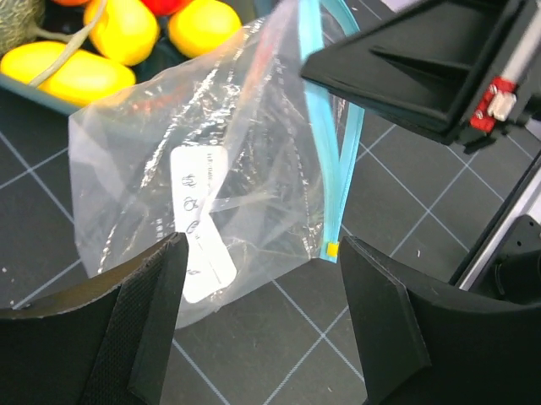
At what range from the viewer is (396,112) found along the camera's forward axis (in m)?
0.156

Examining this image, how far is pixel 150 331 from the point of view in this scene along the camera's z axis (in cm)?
10.1

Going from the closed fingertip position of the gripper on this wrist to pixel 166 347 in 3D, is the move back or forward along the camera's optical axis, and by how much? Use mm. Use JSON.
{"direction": "back", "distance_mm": 33}

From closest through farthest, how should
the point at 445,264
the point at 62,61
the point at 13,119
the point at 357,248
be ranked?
the point at 357,248, the point at 62,61, the point at 13,119, the point at 445,264

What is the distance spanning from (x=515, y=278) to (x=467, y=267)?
0.047m

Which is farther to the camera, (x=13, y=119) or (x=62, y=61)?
(x=13, y=119)

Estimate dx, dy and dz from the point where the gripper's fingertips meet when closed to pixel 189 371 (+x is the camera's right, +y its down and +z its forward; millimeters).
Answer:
(-71, 134, 149)

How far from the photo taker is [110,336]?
76 mm

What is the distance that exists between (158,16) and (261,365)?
385mm

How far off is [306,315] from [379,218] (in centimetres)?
14.6

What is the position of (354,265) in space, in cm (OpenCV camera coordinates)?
(3.2, 2.3, 12.6)

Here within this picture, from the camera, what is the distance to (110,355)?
0.249ft

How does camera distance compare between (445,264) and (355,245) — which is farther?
(445,264)

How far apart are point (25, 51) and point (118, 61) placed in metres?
0.081

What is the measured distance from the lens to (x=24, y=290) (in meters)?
0.293

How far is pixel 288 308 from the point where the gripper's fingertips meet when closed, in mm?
208

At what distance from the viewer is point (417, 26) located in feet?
0.503

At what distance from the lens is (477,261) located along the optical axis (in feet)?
1.308

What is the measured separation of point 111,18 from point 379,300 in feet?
1.196

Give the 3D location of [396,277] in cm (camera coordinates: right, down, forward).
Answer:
(3.6, 2.1, 9.5)

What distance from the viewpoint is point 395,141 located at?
443 millimetres

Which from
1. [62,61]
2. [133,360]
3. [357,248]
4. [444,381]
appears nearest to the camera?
[444,381]

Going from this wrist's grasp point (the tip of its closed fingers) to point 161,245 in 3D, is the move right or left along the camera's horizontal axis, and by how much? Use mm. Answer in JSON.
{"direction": "left", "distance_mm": 39}

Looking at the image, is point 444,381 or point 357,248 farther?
point 357,248

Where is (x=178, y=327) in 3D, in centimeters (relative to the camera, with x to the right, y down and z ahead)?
(-8.4, 11.2, 29.8)

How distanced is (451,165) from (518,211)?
10.5 centimetres

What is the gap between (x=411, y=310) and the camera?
7.8cm
